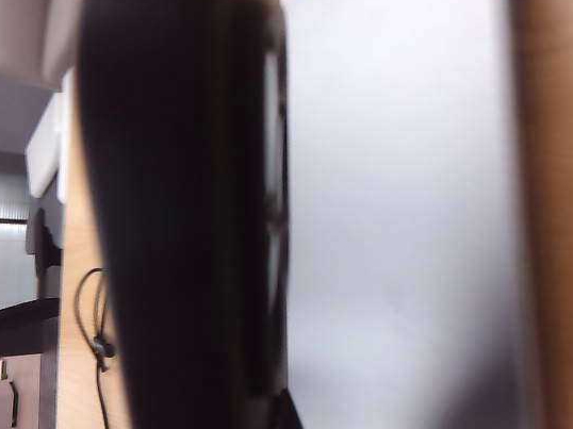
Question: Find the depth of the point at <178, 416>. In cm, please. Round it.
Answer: 6 cm.

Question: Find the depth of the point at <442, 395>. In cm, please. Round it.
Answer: 16 cm.

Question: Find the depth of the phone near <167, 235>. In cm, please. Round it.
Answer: 6 cm.

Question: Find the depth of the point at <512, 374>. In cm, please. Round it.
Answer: 14 cm.

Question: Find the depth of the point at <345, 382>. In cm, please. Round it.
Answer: 20 cm.

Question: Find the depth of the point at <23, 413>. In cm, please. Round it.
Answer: 348 cm.

